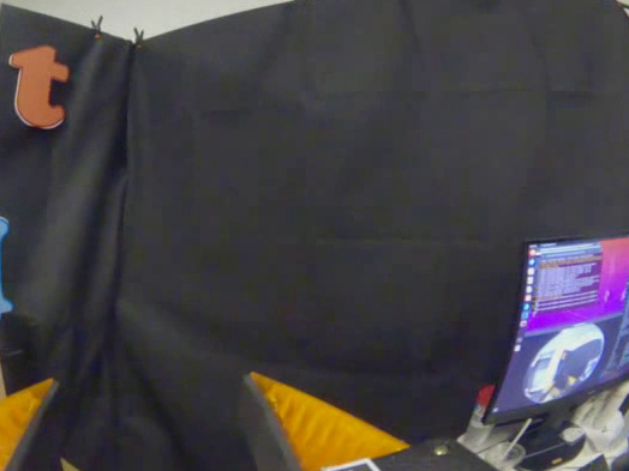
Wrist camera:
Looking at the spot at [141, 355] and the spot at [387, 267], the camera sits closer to the spot at [387, 267].
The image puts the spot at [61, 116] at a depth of 638 millimeters.
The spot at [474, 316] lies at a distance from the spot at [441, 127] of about 353 millimeters.
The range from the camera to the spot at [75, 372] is 697 millimeters.
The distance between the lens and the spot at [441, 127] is 633 millimeters.
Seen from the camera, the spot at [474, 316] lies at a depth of 618 millimeters.
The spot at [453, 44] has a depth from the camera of 619 millimeters.
